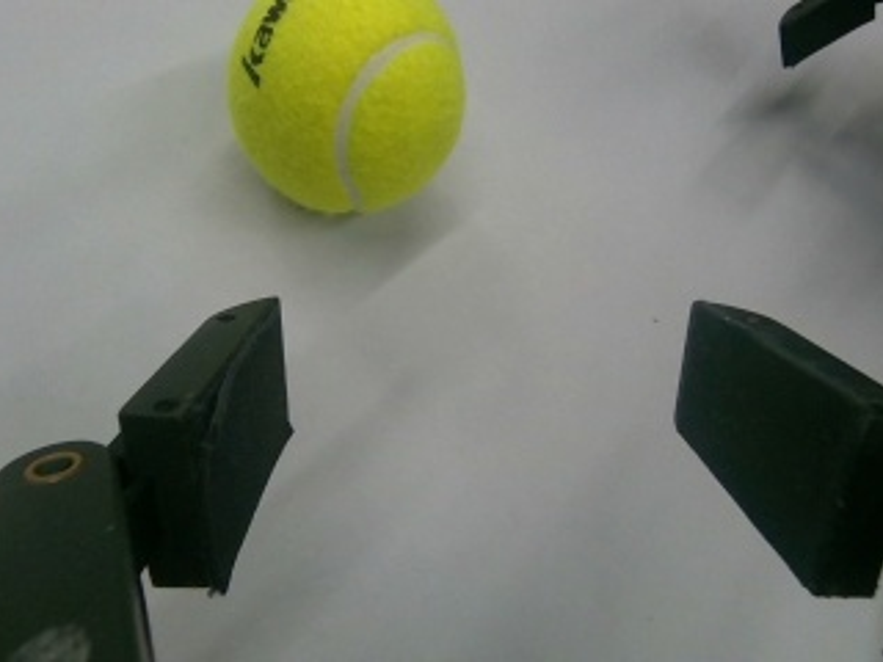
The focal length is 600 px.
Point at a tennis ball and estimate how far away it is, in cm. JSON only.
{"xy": [343, 64], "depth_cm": 13.8}
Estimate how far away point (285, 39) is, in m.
0.140
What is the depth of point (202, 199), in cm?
18.1
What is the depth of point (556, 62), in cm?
26.1
